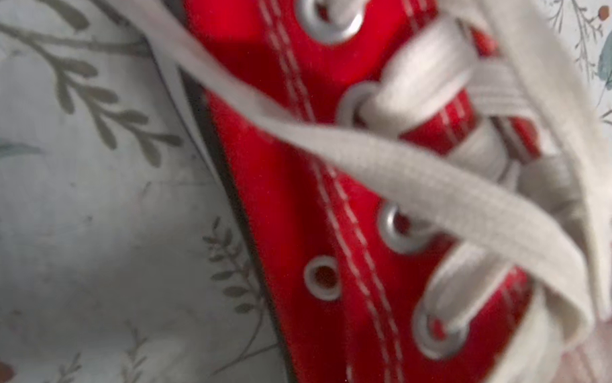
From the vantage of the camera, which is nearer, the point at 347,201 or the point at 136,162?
the point at 347,201

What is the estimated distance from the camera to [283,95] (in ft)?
0.26

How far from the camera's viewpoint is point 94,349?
0.328 feet

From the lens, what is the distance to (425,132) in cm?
7.2

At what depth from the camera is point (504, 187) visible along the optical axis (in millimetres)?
69

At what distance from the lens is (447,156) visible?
2.78 inches

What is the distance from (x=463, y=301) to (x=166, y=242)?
0.218 feet

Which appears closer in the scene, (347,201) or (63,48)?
(347,201)

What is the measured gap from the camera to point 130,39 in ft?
0.33

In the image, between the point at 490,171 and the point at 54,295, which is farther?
the point at 54,295

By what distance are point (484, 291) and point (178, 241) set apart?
0.07 meters

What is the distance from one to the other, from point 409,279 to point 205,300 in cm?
5.6

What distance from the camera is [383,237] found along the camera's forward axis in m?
0.07

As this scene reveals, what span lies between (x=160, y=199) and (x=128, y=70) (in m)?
0.03

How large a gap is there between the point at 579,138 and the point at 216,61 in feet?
0.20

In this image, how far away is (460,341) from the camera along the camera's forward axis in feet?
0.22

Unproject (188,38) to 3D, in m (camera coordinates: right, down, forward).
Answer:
(-0.019, -0.024, 0.081)

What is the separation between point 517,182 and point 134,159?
0.08 metres

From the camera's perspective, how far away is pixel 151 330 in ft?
0.34

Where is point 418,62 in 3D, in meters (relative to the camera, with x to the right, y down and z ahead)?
(0.018, -0.019, 0.071)

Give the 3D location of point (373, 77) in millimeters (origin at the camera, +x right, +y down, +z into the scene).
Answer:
(12, -17, 74)
